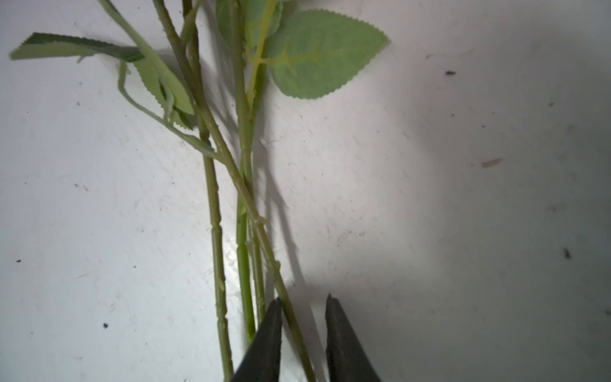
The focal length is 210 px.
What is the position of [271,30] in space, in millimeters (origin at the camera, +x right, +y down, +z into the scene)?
(-13, -58, 85)

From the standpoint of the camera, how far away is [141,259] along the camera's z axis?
11.0 cm

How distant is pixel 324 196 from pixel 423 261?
1.96 inches

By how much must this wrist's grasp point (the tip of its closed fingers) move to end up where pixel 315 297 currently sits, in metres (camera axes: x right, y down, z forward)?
(0.006, -0.004, 0.003)

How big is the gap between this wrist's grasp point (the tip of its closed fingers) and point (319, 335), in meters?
0.01

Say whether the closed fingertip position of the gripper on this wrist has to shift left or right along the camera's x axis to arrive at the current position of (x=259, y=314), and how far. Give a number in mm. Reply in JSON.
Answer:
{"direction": "left", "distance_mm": 19}

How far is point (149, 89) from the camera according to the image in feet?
0.36

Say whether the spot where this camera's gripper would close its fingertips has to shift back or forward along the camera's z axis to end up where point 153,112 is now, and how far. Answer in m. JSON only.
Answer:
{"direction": "forward", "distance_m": 0.019}

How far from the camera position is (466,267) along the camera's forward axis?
3.54 inches

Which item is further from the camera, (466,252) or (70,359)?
(70,359)

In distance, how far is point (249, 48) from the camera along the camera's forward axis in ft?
0.30

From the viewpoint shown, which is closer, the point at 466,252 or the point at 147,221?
the point at 466,252

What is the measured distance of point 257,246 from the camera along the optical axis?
0.325 feet

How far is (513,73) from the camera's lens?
91 mm

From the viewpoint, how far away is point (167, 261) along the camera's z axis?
10.8 cm

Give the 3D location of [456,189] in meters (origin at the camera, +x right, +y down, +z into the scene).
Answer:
(0.065, 0.001, 0.092)

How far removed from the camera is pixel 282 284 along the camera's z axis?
0.10m

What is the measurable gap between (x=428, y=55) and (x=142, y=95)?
14.4 cm

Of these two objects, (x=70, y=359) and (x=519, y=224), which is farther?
(x=70, y=359)

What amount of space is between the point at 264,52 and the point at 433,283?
4.62 inches

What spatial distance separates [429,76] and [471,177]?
45mm

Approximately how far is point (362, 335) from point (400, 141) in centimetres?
8.2

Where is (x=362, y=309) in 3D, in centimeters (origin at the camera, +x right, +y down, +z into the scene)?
(2.6, 5.0, 9.5)

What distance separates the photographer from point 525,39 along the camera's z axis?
0.09 m

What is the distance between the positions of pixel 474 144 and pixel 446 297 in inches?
2.45
